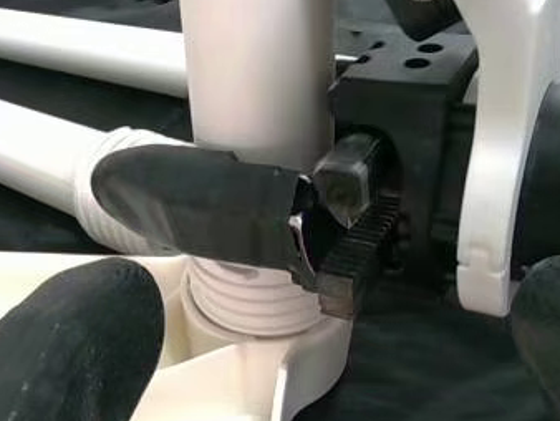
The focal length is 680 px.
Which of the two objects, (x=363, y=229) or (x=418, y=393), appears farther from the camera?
(x=418, y=393)

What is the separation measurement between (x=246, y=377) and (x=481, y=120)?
0.327ft

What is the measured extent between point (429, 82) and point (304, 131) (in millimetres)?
35

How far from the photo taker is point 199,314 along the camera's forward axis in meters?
0.198

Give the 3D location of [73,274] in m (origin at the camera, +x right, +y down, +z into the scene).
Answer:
(-0.028, 0.009, 0.091)

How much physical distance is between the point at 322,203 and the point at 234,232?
0.021m

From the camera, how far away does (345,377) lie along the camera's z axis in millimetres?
223

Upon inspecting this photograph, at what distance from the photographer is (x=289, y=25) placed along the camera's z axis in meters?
0.149

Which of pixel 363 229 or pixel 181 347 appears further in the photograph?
pixel 181 347

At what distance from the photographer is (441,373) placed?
22.2cm

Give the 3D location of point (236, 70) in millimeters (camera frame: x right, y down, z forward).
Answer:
(-10, -31, 153)

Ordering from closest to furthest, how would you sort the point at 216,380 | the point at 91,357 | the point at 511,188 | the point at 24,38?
the point at 91,357 < the point at 511,188 < the point at 216,380 < the point at 24,38

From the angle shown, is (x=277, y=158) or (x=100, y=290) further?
(x=277, y=158)

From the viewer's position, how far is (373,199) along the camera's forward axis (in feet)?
0.479

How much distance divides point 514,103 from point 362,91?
0.032 meters

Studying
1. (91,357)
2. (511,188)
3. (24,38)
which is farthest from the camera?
(24,38)

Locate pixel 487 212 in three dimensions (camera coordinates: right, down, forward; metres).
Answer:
(0.040, 0.001, 0.132)

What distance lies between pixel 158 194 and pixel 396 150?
56mm

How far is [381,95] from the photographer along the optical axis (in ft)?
0.467

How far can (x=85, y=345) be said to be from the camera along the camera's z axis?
7.2 cm

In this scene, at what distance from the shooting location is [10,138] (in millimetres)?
275

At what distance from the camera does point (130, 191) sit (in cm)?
16.6
